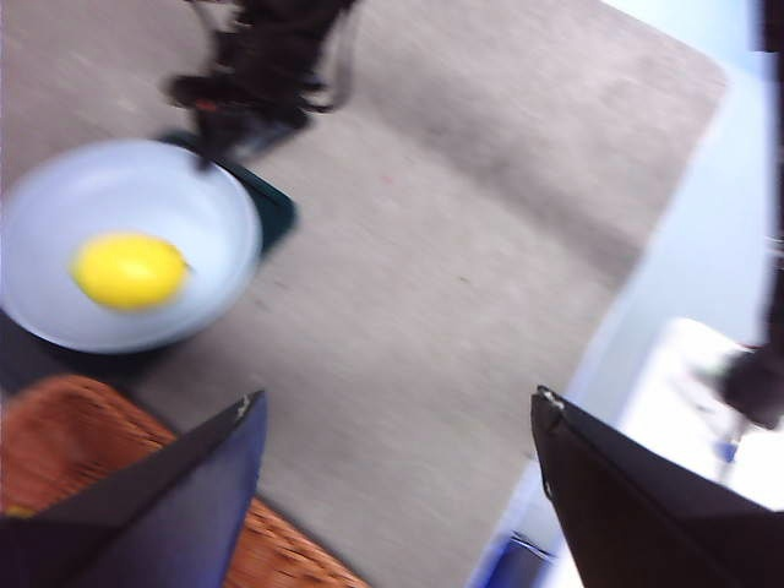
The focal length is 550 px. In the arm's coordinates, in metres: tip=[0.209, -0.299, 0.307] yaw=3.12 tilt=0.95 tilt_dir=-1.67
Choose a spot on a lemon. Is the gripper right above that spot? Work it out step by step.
Lemon: at (126, 270)
Where the gripper would land: (354, 576)
Gap right in the image ≈ -0.181 m
Gap up in the image ≈ 0.197 m
Image right, in the arm's axes = (cos(yaw), sin(yaw)) = (cos(3.12), sin(3.12)) = (-1.000, 0.022)
Image up, in the arm's axes = (-sin(yaw), cos(yaw)) = (-0.022, -1.000)
Move = gap right · image right + gap up · image up = -0.181 · (-1.000, 0.022) + 0.197 · (-0.022, -1.000) = (0.177, -0.201) m
Goal = tip + move = (0.209, -0.299) + (0.177, -0.201) = (0.386, -0.500) m
Distance to move = √(0.177² + (-0.201)²) = 0.268 m
Lined up (within 0.02 m)? 0.268 ≥ 0.02, so no
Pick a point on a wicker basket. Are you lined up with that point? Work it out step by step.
Wicker basket: at (71, 431)
Where the gripper would land: (354, 576)
Gap right in the image ≈ -0.195 m
Gap up in the image ≈ 0.081 m
Image right, in the arm's axes = (cos(yaw), sin(yaw)) = (cos(3.12), sin(3.12)) = (-1.000, 0.022)
Image up, in the arm's axes = (-sin(yaw), cos(yaw)) = (-0.022, -1.000)
Move = gap right · image right + gap up · image up = -0.195 · (-1.000, 0.022) + 0.081 · (-0.022, -1.000) = (0.193, -0.085) m
Goal = tip + move = (0.209, -0.299) + (0.193, -0.085) = (0.402, -0.384) m
Distance to move = √(0.193² + (-0.085)²) = 0.211 m
Lined up (within 0.02 m)? 0.211 ≥ 0.02, so no
